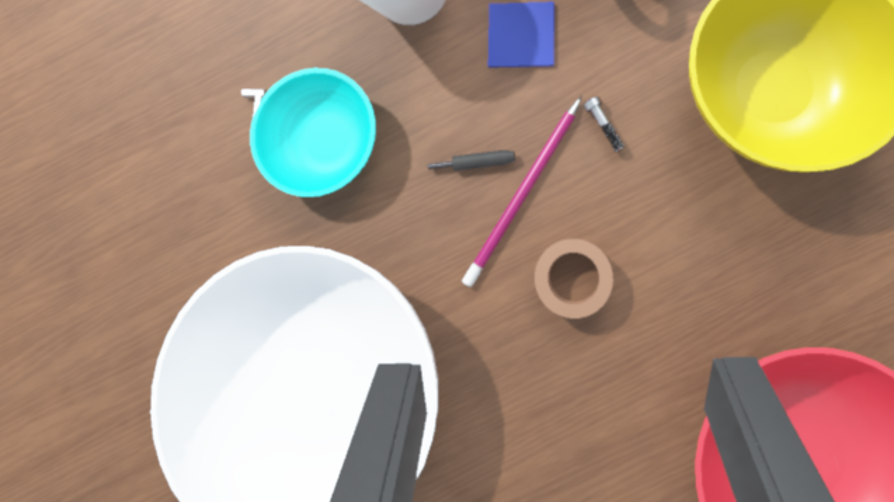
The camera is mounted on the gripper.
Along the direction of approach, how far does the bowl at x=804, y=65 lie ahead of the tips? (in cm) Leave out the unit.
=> 25.1
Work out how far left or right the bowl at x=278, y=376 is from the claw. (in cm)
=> 17.5 to the left
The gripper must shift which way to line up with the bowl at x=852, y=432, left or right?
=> right
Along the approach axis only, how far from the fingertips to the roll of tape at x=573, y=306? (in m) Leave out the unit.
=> 0.166
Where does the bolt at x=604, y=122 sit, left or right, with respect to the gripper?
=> right
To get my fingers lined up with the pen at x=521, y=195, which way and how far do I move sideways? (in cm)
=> 1.2 to the left
